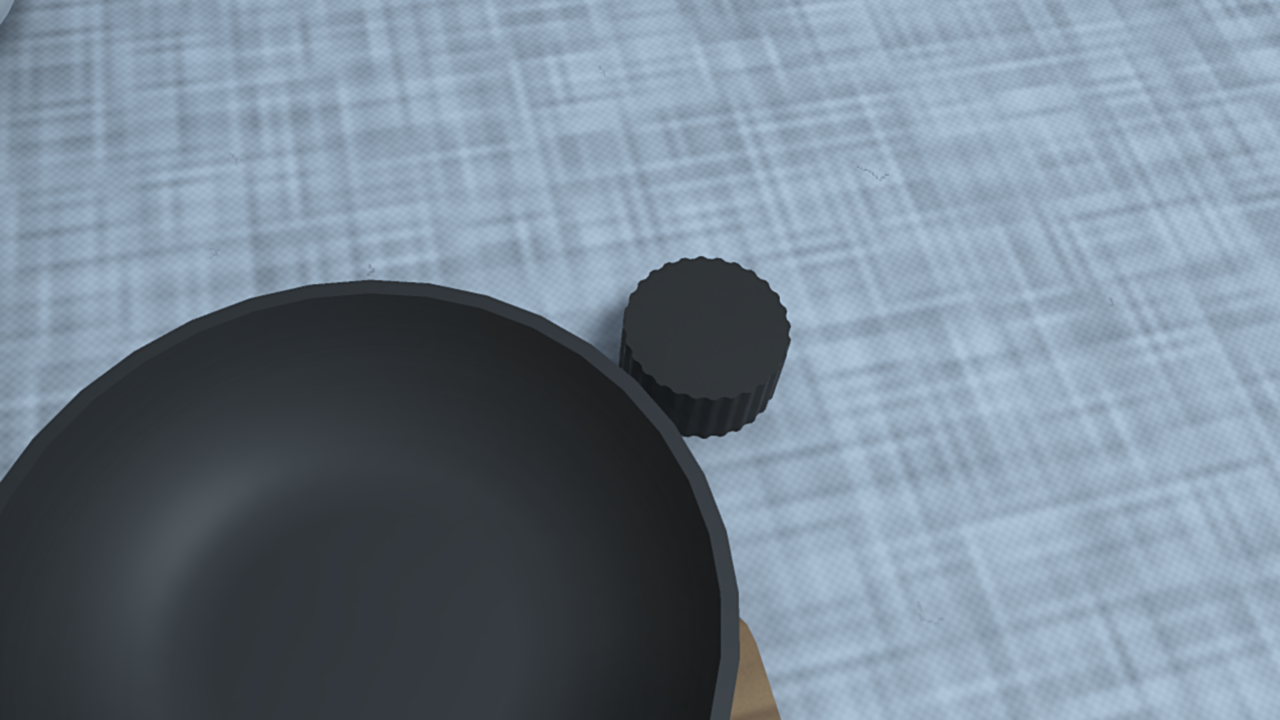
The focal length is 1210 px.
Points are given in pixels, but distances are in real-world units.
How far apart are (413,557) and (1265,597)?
163 millimetres

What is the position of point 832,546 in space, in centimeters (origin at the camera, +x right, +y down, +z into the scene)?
(3.7, 3.6, 23.3)

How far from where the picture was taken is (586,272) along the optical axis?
0.855 feet

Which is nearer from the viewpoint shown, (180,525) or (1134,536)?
(180,525)

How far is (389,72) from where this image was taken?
0.285 metres

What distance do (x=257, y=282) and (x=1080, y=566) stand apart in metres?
0.176

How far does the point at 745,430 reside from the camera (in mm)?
244

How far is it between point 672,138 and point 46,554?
0.158 m

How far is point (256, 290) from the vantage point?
0.253 m

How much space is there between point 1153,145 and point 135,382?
0.233 metres

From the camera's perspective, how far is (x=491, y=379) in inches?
8.85

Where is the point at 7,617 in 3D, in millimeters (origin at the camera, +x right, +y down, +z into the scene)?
(-101, 41, 192)

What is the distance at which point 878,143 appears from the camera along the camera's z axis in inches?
11.22

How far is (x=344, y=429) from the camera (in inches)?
8.91

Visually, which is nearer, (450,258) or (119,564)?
(119,564)

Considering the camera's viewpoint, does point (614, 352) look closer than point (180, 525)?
No

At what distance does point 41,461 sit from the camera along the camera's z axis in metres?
0.200
